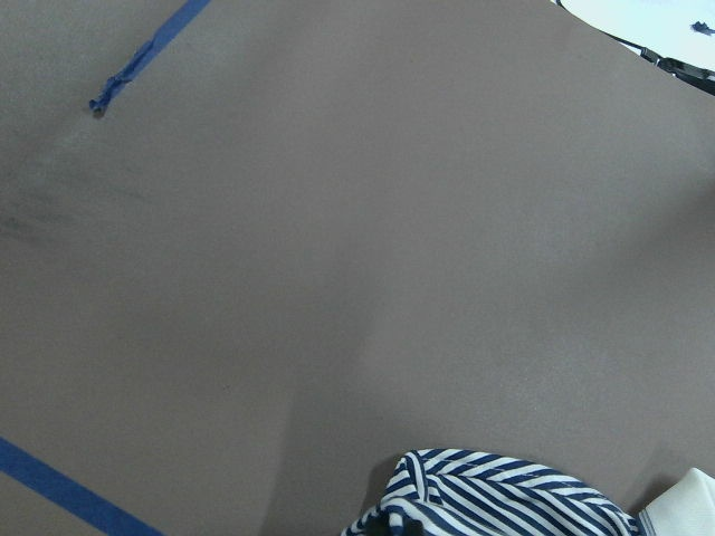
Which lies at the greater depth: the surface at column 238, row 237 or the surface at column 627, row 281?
the surface at column 627, row 281
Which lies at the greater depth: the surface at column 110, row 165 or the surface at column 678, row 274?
the surface at column 678, row 274
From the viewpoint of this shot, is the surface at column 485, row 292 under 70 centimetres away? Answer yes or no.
yes
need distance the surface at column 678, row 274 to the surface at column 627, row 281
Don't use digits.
four centimetres
